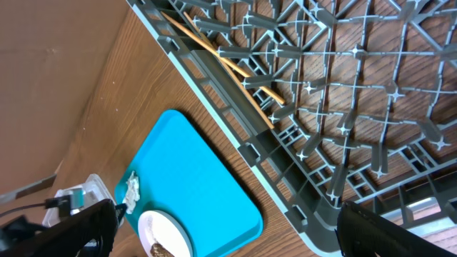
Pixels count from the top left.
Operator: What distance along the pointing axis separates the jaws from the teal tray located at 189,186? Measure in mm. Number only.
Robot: 337
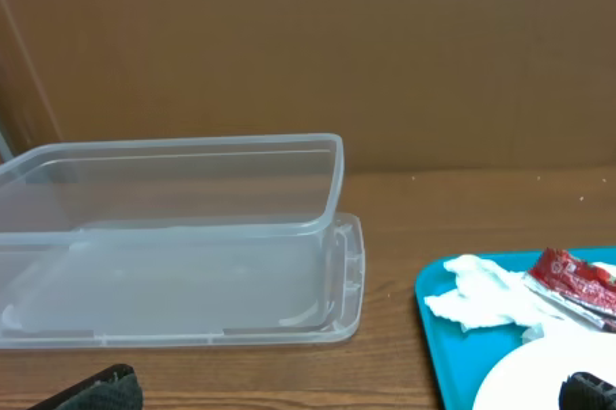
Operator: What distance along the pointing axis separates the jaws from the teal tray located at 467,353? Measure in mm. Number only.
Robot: 174
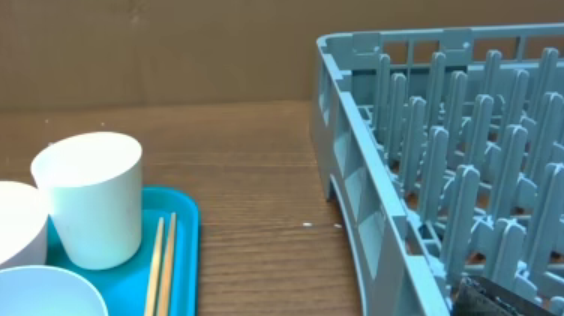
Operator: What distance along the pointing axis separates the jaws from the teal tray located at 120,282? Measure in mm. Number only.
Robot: 201
